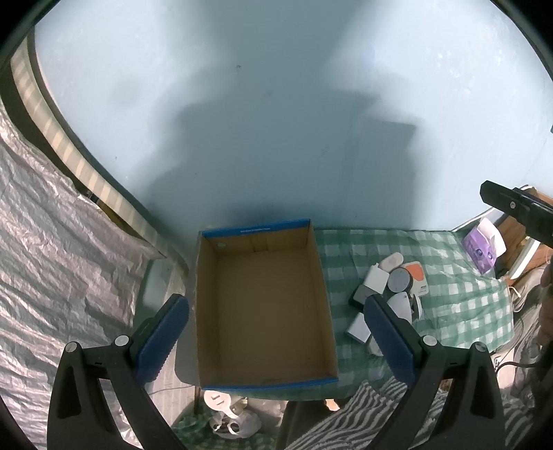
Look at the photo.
What's the z-distance of the point at (297,113) from the camera?
[A] 28.4 cm
[B] 15.2 cm
[C] 8.2 cm
A

Work out how far the point at (374,378) is from the camera's viewpoint.
[A] 33.3 cm
[B] 48.4 cm
A

Is the point at (405,111) more distant from the camera than 20 cm?
[A] Yes
[B] No
A

Distance from camera: which is greater, the point at (139,104) or the point at (396,351)?
[A] the point at (139,104)
[B] the point at (396,351)
A

Determine whether the point at (343,117) is located at a distance greater than 20 cm from the camera.
[A] No
[B] Yes
B

What's the distance to the point at (228,249) from the camera position?
[A] 160.7 cm
[B] 49.3 cm
[C] 108.4 cm
[D] 73.1 cm
B

what is distance between the point at (396,351) and the point at (228,249)
[A] 45.5 cm
[B] 21.9 cm
A

What is the true 3D distance from the point at (374,378) to the point at (405,111)?
[A] 200.7 cm
[B] 100.4 cm
[C] 401.1 cm
[D] 50.2 cm
D

